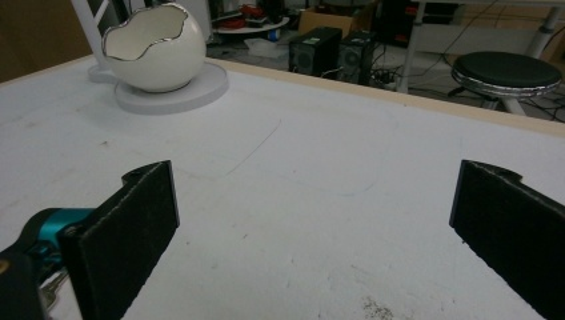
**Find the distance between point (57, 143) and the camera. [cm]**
approximately 34.0 cm

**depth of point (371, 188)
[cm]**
approximately 27.1 cm

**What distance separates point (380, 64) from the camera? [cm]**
approximately 219.6 cm

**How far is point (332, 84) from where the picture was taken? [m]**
approximately 0.452 m

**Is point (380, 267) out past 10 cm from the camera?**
yes

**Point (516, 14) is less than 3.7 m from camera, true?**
yes

